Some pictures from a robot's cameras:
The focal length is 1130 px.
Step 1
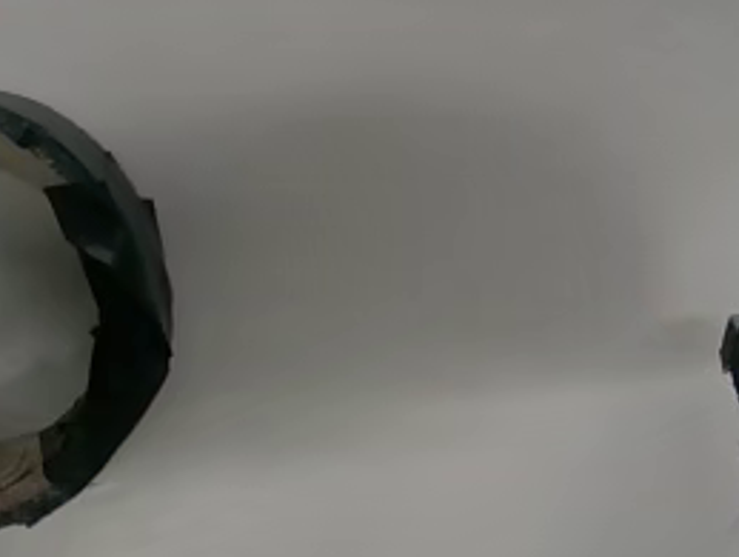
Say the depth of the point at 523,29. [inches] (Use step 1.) 4.4
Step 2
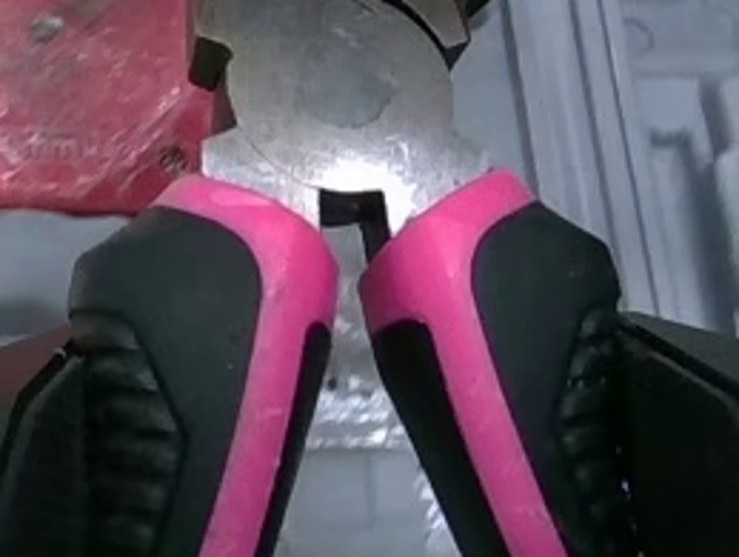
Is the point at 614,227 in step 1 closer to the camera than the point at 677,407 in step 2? no
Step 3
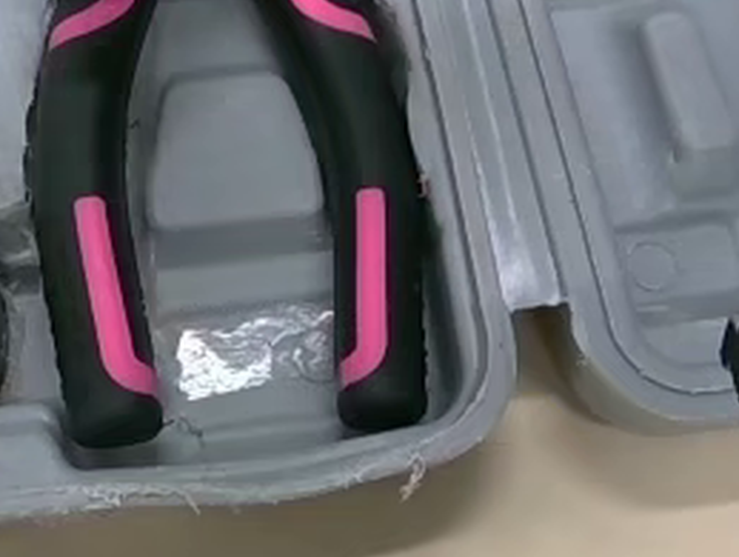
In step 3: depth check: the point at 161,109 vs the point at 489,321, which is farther point at 161,109
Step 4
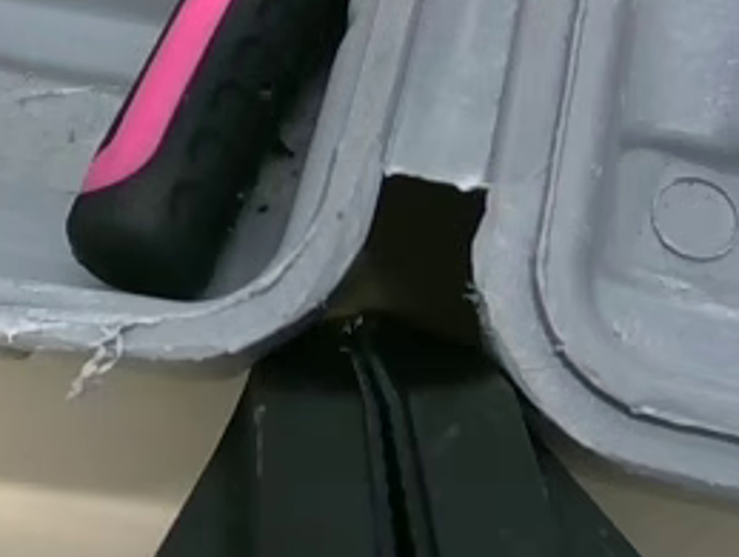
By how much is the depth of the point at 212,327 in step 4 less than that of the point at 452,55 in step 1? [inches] 1.3
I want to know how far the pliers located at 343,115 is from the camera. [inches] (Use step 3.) 6.5
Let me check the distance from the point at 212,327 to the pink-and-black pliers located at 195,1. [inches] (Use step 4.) 1.2
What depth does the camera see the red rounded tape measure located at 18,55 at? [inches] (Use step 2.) 6.9
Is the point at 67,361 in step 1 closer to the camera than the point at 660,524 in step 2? no
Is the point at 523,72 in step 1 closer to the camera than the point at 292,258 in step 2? no
